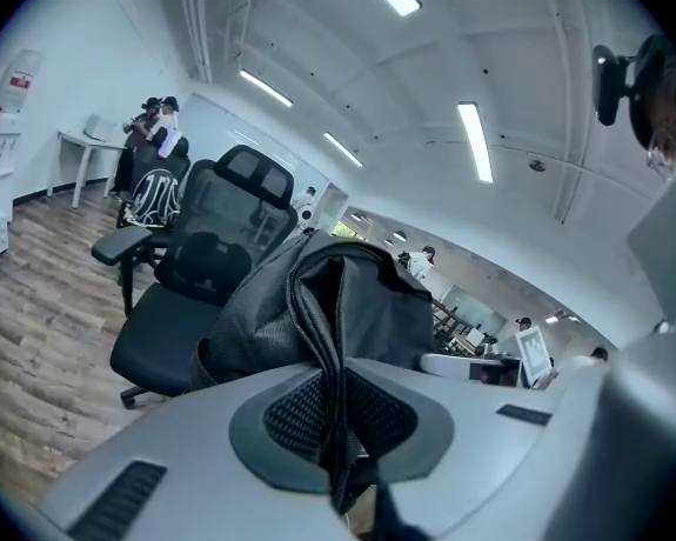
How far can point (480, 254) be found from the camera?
2.849 meters

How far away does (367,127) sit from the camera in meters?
3.695

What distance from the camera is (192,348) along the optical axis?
0.496 metres

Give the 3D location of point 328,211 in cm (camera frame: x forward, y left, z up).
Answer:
(594.3, 31.7, 205.7)

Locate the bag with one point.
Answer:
(365,308)

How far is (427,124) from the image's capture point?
8.564 feet

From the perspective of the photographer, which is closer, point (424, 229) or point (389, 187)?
point (424, 229)

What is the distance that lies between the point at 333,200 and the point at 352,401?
6270 millimetres

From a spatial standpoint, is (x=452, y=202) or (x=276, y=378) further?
(x=452, y=202)

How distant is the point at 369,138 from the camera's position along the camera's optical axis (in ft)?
13.299

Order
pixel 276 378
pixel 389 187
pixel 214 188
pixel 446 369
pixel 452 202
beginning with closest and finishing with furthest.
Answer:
pixel 276 378 < pixel 446 369 < pixel 214 188 < pixel 452 202 < pixel 389 187

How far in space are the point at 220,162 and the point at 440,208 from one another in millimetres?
4091

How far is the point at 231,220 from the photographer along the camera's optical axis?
70.2 centimetres

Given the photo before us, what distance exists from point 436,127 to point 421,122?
312 mm

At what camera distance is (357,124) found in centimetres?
368.3

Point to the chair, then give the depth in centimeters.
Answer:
(183, 296), 64.4 centimeters

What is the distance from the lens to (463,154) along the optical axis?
8.669ft

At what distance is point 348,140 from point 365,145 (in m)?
0.494

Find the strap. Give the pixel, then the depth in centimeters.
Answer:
(327,362), 9.0 centimeters

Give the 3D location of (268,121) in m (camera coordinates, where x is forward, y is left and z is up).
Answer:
(3.601, 1.753, 3.854)
